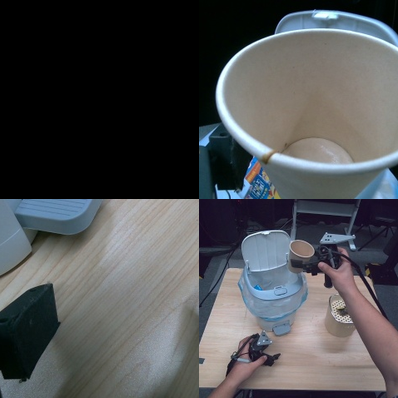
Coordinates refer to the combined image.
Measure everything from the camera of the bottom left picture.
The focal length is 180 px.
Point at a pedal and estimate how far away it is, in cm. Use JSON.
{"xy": [57, 213], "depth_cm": 9.0}
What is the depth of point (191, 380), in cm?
8.7
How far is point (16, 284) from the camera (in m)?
0.108
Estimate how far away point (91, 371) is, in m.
0.089
